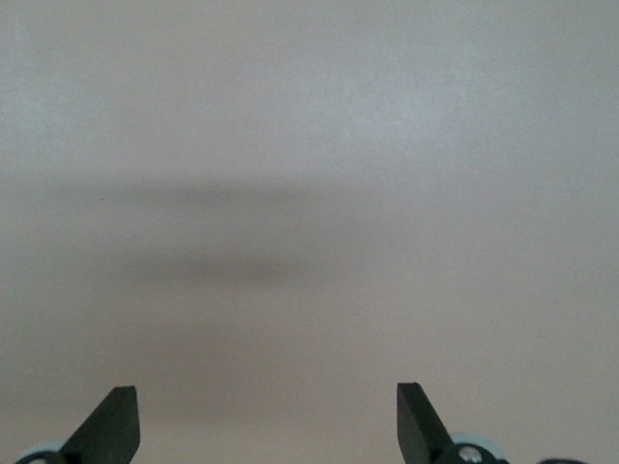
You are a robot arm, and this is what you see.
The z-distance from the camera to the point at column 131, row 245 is 574 millimeters.
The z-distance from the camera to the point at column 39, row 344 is 604 millimeters.
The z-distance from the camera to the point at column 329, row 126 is 537 millimeters.
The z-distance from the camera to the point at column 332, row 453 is 623 millimeters.
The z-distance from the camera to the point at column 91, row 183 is 559 millimeters.
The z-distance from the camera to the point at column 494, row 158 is 538 millimeters.
